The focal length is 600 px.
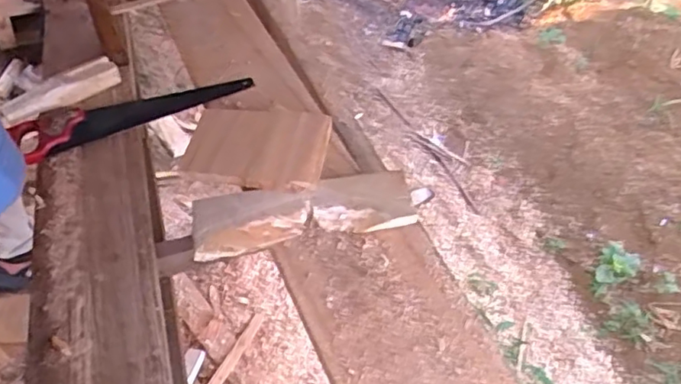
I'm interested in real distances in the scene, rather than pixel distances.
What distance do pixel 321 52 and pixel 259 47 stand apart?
69.09 inches

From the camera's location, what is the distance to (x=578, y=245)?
2298 millimetres

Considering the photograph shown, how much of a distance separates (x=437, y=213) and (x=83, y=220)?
1.695 meters

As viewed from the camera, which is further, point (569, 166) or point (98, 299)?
point (569, 166)

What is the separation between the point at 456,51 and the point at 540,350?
4.607ft

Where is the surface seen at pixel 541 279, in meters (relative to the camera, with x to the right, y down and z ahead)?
(0.731, 0.320, 2.246)

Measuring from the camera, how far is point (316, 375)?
58.90 inches

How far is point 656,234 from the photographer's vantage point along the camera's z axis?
90.67 inches

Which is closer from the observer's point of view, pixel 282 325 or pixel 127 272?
pixel 127 272

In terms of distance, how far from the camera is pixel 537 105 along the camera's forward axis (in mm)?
2676

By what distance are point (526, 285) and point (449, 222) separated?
353 millimetres

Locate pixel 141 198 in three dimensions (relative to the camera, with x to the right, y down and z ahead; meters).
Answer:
(-0.284, 0.010, 0.843)

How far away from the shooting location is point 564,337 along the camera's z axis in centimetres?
215.1

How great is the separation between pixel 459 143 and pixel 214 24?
1.593 meters

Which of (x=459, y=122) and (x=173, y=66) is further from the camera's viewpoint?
(x=459, y=122)

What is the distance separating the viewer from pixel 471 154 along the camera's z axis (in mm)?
2518

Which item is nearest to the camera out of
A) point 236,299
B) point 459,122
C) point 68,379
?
point 68,379

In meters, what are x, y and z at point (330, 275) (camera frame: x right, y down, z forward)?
(-0.013, 0.104, 0.749)

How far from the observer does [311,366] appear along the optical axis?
1492 millimetres

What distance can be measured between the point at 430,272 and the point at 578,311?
161.1 cm

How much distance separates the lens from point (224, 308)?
1432 mm

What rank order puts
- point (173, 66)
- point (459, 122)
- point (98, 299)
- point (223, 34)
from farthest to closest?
1. point (459, 122)
2. point (173, 66)
3. point (223, 34)
4. point (98, 299)

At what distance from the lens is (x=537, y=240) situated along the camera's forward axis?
7.630 ft
